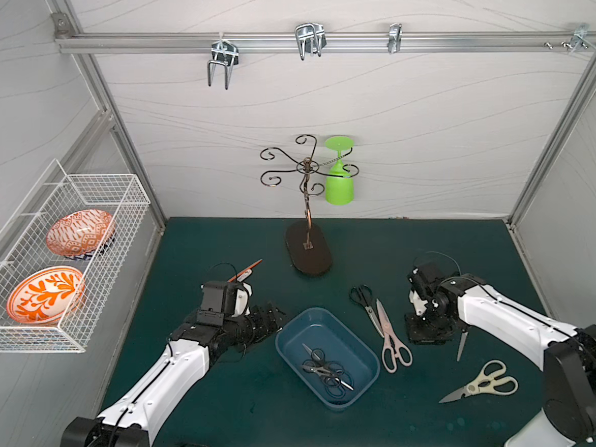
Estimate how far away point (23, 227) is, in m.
0.668
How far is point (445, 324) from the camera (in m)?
0.740
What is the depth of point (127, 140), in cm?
100.9
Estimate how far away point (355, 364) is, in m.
0.915
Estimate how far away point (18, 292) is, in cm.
61.4
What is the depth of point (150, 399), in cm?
47.7
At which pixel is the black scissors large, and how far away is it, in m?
(360, 292), 1.048 m
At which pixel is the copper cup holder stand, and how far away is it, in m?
(308, 245), 1.147 m
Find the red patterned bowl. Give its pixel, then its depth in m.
(78, 235), 0.739 m
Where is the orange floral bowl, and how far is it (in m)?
(44, 295), 0.645 m
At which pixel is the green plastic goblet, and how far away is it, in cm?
(338, 183), 100.7 cm
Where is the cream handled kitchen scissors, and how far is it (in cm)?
(455, 395), 86.7 cm
